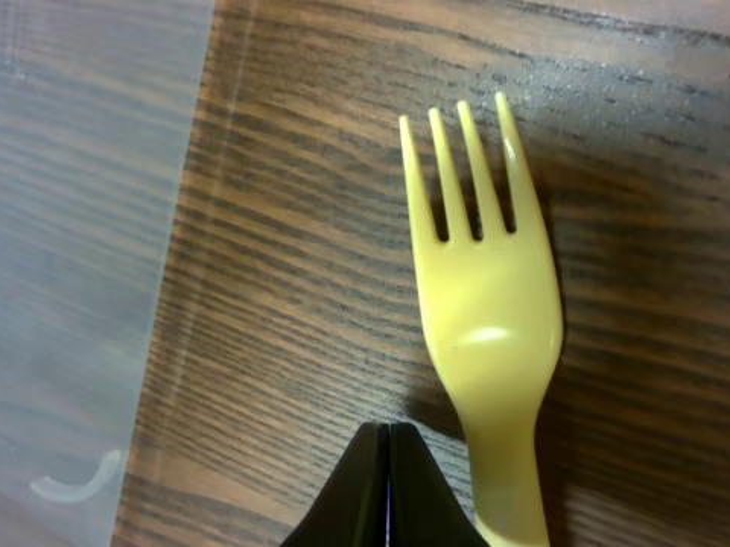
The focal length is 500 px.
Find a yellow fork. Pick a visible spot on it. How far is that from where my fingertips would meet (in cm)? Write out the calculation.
Where the fingertips would meet: at (379, 452), depth ≈ 9.5 cm
Yellow fork: at (487, 278), depth ≈ 8.9 cm
Forward = object depth - fingertip depth = 8.9 - 9.5 = -0.6 cm
Right of the fingertips ≈ 1.9 cm
Down from the fingertips ≈ -3.4 cm
Distance = sqrt(forward^2 + right^2 + down^2) = sqrt((-0.6)^2 + 1.9^2 + (-3.4)^2) = 3.9 cm
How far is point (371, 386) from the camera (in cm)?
10.8
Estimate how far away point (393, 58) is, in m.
0.09
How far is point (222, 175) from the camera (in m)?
0.11
